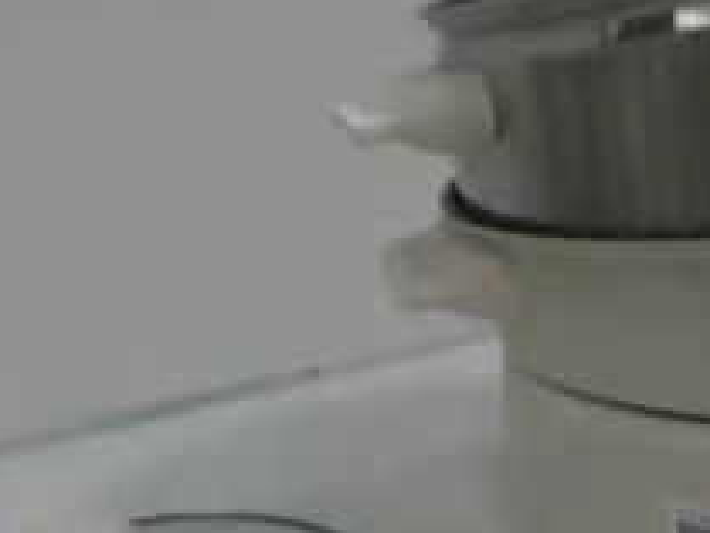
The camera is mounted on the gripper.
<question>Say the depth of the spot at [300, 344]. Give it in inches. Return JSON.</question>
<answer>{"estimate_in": 28.9}</answer>
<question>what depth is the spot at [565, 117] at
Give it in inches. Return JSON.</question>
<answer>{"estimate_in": 13.6}</answer>
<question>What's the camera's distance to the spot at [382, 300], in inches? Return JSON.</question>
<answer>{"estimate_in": 28.9}</answer>
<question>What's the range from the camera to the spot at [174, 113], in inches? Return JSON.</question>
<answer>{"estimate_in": 27.2}</answer>
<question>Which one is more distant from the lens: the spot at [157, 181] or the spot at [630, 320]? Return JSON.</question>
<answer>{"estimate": "spot at [157, 181]"}</answer>
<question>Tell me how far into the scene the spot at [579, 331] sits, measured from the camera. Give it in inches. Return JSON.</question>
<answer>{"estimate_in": 14.4}</answer>
